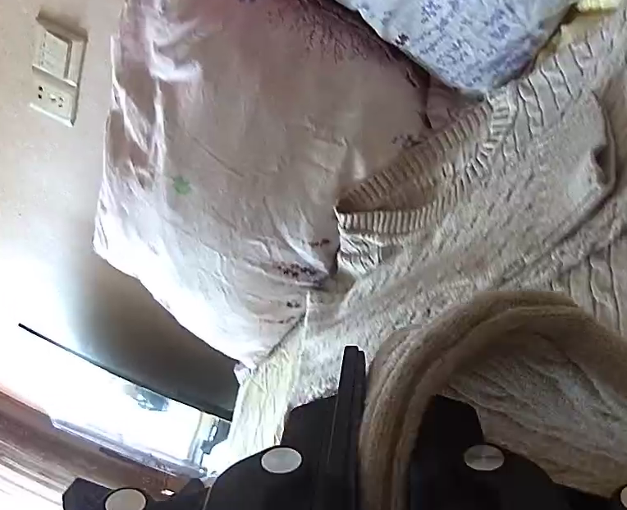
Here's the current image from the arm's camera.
The scene depth at the spot at (206,167) is 49.6cm.
The scene depth at the spot at (400,173) is 45.5cm.
The scene depth at the switch plate at (62,70) is 61.9cm.
The scene depth at the spot at (424,241) is 40.1cm.
The scene depth at the spot at (350,238) is 50.8cm.
The scene depth at the spot at (275,232) is 52.9cm.
